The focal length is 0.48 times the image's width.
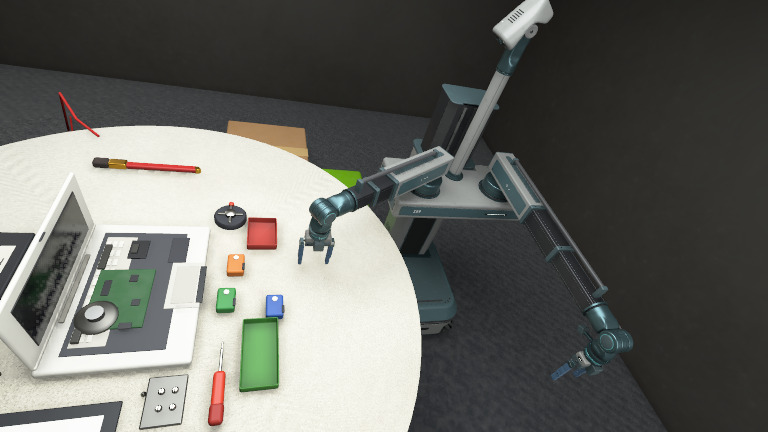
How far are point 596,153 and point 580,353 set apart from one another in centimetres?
183.6

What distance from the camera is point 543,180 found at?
9.827 ft

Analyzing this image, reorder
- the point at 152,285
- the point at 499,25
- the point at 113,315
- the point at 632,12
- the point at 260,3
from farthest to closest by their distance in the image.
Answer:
the point at 260,3, the point at 632,12, the point at 499,25, the point at 152,285, the point at 113,315

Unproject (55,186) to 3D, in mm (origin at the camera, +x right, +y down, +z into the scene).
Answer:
(-1114, -100, 1278)

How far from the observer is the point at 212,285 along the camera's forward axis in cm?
117.4

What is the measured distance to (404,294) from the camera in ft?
4.388

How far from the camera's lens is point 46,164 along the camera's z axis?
133.1 centimetres

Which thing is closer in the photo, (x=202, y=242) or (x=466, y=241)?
(x=202, y=242)

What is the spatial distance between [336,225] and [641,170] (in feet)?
6.216

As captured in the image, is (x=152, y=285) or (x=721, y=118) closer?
(x=152, y=285)

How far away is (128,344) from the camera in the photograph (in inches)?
38.14

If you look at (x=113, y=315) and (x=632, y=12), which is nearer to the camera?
(x=113, y=315)

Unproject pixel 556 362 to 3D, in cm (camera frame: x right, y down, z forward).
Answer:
(99.5, 84.5, 217.4)

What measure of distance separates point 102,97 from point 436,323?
2860mm

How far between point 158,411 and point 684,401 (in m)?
2.421

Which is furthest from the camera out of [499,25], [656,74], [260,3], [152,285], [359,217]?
[260,3]

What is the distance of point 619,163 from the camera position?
2.370m

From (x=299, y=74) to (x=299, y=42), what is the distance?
0.889 ft

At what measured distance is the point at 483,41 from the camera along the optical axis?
3.352m

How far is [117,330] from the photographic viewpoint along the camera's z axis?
98.5cm

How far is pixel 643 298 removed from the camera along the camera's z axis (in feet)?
7.207

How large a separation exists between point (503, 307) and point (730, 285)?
3.581 ft

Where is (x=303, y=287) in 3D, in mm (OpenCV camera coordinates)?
(-267, 238, 1252)
